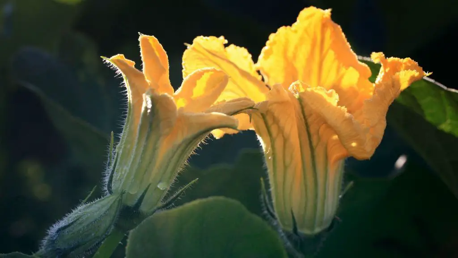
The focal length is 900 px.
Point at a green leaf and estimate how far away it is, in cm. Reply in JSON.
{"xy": [205, 233], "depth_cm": 43.3}
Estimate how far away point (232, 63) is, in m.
0.422
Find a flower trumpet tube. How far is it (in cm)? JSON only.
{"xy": [307, 109], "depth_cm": 38.3}
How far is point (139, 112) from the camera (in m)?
0.384
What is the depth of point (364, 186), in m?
0.489
